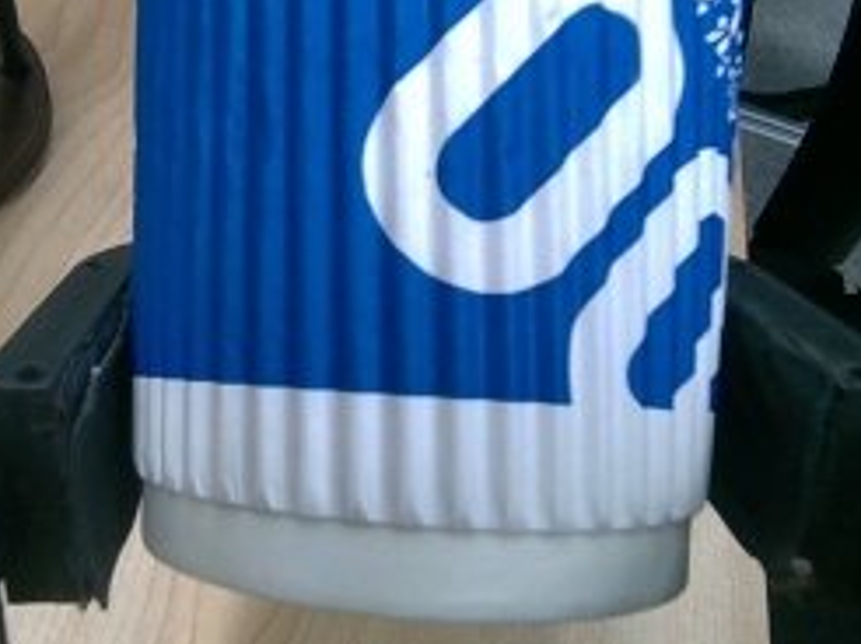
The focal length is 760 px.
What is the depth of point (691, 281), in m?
0.063
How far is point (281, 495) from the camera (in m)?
0.061
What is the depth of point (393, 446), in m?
0.059
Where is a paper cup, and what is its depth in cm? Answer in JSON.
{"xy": [442, 61], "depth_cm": 5.7}
